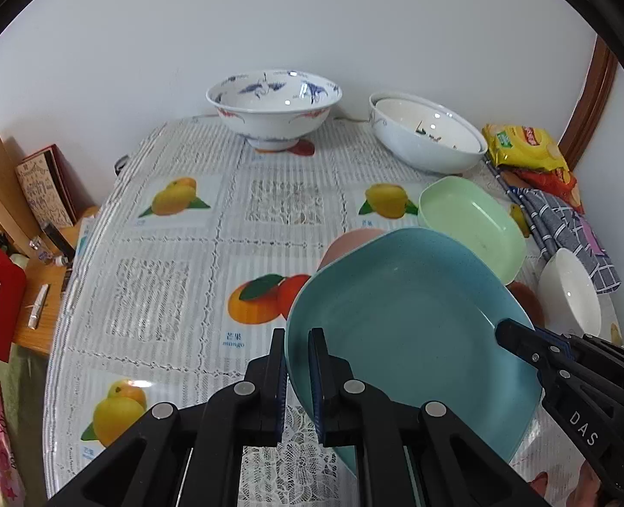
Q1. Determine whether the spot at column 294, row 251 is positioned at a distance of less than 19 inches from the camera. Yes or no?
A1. yes

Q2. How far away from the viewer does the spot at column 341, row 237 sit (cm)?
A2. Somewhere near 21.9 centimeters.

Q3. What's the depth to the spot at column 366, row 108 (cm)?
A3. Maybe 42.4 centimeters.

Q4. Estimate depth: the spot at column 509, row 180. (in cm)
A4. About 37.7 centimeters.

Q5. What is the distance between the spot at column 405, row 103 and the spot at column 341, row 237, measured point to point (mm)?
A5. About 335 millimeters.

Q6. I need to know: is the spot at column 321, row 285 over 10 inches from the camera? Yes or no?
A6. no

